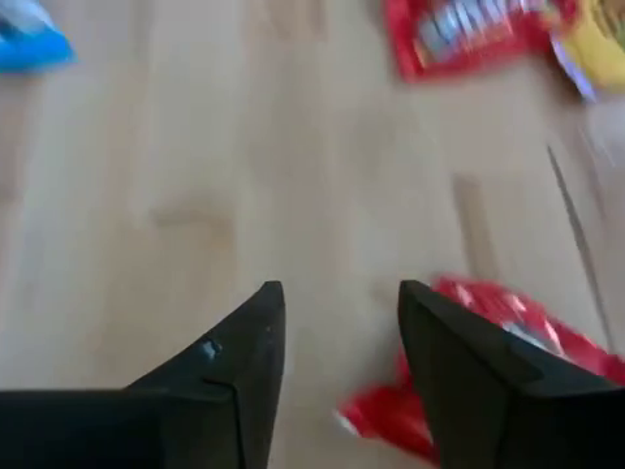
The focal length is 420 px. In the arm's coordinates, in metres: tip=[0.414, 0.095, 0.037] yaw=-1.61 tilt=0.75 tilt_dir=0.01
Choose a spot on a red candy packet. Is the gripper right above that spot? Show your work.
Red candy packet: at (383, 414)
Going straight down, the gripper lands at: (348, 331)
Error right in the picture ≈ 0.010 m
Error up in the picture ≈ -0.027 m
Picture right, in the arm's axes = (cos(yaw), sin(yaw)) = (cos(-1.61), sin(-1.61)) = (-0.039, -0.999)
Picture up, in the arm's axes = (-sin(yaw), cos(yaw)) = (0.999, -0.039)
Move = error right × picture right + error up × picture up = 0.010 × (-0.039, -0.999) + (-0.027) × (0.999, -0.039) = (-0.027, -0.009) m
Target = tip + move = (0.414, 0.095) + (-0.027, -0.009) = (0.387, 0.086) m
Length of the move = √((-0.027)² + (-0.009)²) = 0.028 m
Lined up (within 0.02 m)? 0.028 ≥ 0.02, so no
